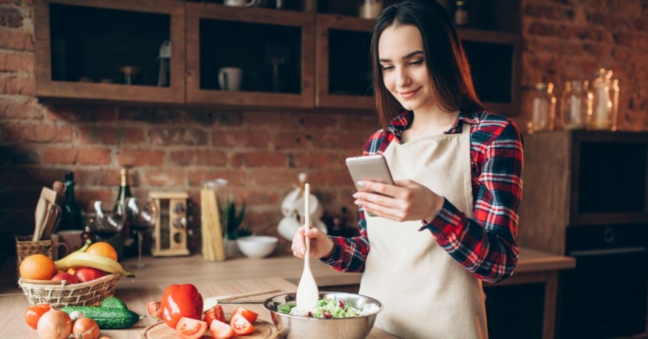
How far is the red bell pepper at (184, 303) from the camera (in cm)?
113.8
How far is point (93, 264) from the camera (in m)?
1.478
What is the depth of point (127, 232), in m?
2.291
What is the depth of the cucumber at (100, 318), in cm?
121.6
